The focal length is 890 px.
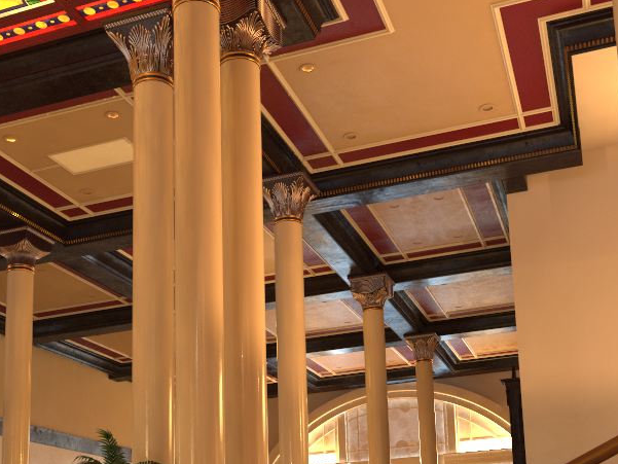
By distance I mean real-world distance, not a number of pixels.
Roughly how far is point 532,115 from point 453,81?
1.31m

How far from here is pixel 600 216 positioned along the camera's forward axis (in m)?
11.7

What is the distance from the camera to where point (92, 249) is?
13.4 m

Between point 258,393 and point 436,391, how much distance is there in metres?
16.3

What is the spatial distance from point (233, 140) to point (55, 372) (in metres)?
12.9

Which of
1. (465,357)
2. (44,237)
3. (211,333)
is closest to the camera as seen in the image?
(211,333)

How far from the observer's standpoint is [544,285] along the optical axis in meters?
11.6

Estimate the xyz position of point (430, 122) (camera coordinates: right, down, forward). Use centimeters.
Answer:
(141, -124, 1099)

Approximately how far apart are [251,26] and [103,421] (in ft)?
47.7

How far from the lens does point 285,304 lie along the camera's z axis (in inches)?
427

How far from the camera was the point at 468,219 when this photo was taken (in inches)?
542

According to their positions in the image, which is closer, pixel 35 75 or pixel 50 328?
pixel 35 75

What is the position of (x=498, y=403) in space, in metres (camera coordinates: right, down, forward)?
(4.86, 4.29, 22.28)

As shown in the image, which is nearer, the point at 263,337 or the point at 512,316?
the point at 263,337

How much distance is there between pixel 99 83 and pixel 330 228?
4.78m

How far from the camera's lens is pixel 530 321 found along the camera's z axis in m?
11.5

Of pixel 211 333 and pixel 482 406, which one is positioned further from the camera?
pixel 482 406

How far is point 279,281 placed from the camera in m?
11.0

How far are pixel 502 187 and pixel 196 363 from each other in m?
6.91

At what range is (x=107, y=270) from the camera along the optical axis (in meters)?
14.2

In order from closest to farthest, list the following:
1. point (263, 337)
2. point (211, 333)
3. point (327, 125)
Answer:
1. point (211, 333)
2. point (263, 337)
3. point (327, 125)

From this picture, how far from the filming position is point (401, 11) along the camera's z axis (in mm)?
9013

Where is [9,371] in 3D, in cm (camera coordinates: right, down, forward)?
(-399, 185, 1187)
